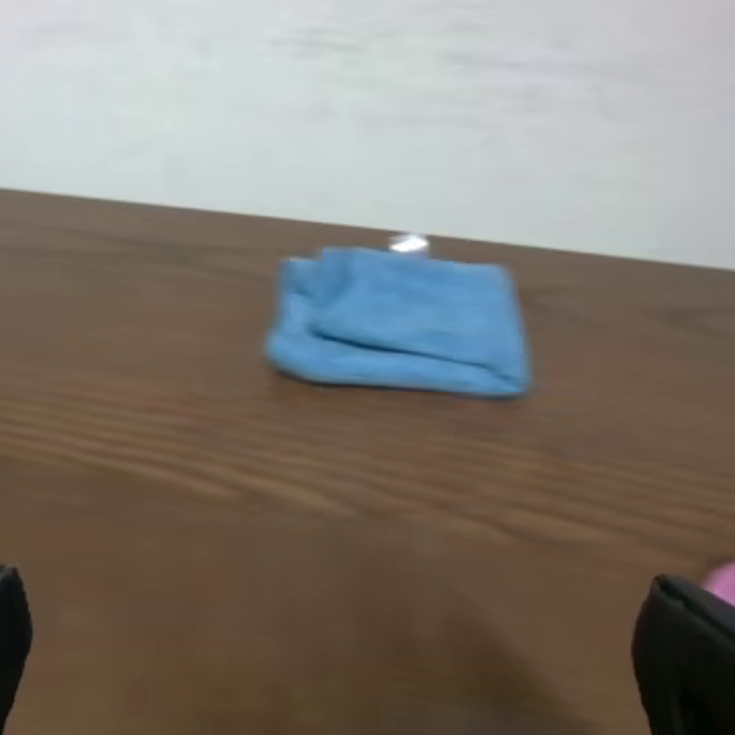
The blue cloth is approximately 15.6cm in width.
